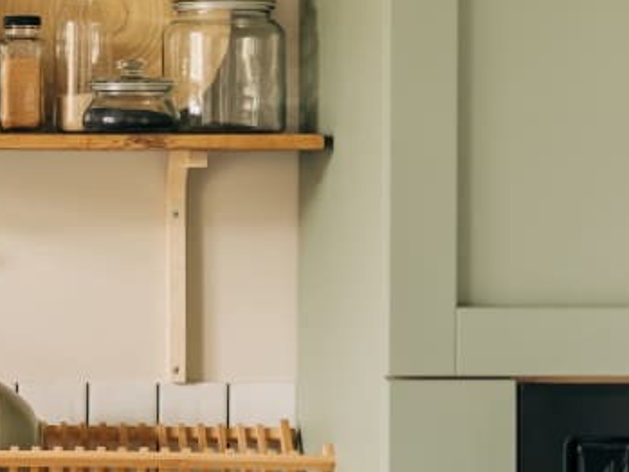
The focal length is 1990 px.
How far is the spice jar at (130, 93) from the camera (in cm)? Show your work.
Endpoints: (82, 119), (179, 119)
Physical size ~ 10.8 cm
Apparent size = 179 - 82 = 97 px
Depth = focal length * physical size / apparent size = 1990 * 10.8 / 97 = 221.6 cm
